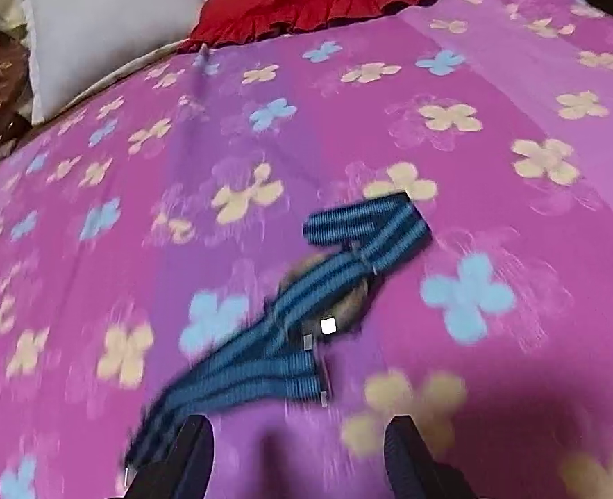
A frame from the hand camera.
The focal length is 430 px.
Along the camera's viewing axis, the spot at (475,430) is 12.8 cm out.
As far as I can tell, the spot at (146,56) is 66.4 cm from the camera.
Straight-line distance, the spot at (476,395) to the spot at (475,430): 1.3 cm.
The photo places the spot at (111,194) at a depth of 31.2 cm.
